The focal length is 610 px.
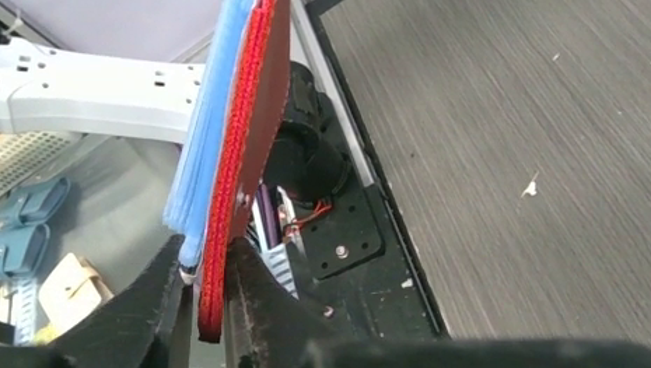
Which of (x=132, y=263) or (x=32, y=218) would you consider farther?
(x=32, y=218)

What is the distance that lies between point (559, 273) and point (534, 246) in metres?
0.026

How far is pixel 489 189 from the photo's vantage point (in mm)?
512

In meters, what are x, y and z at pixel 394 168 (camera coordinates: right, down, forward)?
(0.059, -0.014, 0.565)

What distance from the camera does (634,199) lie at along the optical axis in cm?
45.8

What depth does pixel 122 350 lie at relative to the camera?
0.074 metres

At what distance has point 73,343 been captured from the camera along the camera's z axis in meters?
0.077

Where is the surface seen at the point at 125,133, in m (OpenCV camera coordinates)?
(-0.158, -0.040, 0.459)

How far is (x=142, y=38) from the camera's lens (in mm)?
779

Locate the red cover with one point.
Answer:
(256,91)

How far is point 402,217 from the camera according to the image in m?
0.540

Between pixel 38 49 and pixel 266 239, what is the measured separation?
27.6 cm

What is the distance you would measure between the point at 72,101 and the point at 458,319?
330 mm

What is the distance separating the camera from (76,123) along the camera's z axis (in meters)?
0.443

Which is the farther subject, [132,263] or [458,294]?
[132,263]

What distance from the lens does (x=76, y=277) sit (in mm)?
671

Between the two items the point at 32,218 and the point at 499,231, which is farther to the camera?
the point at 32,218

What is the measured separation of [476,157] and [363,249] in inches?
4.76
